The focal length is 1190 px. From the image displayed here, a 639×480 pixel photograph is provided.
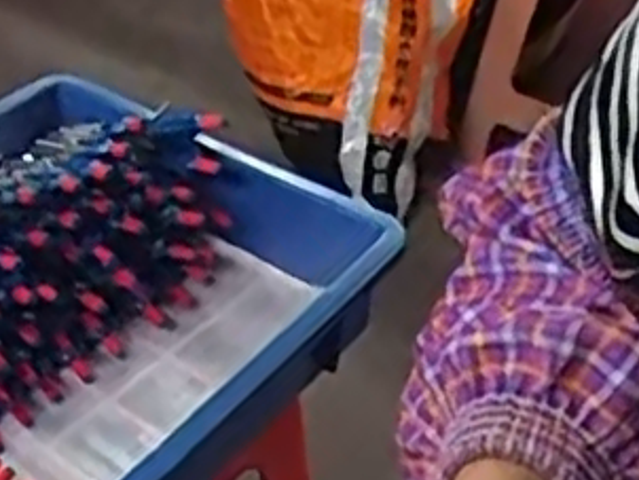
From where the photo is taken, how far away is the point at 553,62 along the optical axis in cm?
172.8

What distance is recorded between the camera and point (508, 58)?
1.52 metres

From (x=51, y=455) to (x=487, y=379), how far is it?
1.074 ft

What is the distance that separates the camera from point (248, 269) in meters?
0.75

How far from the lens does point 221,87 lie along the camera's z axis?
5.969 feet

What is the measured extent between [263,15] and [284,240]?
819 millimetres

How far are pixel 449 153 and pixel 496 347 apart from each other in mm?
1169

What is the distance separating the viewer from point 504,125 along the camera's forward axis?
1.54 meters

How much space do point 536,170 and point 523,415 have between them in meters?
0.09

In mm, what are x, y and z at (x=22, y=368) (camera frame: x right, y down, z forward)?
(-160, 69, 626)

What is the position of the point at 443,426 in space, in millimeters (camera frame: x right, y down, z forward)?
(40, 61, 388)

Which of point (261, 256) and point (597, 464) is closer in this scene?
point (597, 464)

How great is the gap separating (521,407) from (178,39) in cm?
145.9

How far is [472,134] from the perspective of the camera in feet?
5.03

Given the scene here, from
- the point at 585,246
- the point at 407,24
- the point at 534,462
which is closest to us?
the point at 534,462

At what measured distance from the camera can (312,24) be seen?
1.48 m

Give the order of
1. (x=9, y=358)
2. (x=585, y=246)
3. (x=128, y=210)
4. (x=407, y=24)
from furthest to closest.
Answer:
(x=407, y=24) > (x=128, y=210) > (x=9, y=358) > (x=585, y=246)

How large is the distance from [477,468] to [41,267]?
13.66 inches

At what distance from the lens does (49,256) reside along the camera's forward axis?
63.3 cm

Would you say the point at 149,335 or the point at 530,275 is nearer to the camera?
the point at 530,275

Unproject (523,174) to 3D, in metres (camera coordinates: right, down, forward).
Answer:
(0.070, -0.022, 0.416)

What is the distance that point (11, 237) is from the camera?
621 millimetres

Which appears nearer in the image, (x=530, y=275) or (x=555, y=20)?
(x=530, y=275)
